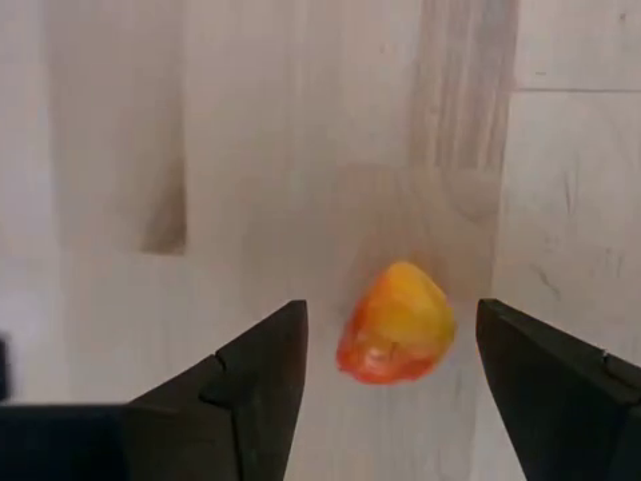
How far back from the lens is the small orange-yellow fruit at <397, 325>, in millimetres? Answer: Approx. 104 mm
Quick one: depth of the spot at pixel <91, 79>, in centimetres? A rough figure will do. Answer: Approx. 14 cm
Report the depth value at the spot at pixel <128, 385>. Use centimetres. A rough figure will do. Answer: Approx. 15 cm
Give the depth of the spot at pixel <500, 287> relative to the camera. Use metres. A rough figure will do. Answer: Approx. 0.12 m
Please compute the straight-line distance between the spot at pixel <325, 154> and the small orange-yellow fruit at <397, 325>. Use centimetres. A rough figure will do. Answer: Approx. 5 cm
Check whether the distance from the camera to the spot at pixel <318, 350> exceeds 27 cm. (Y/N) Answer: N
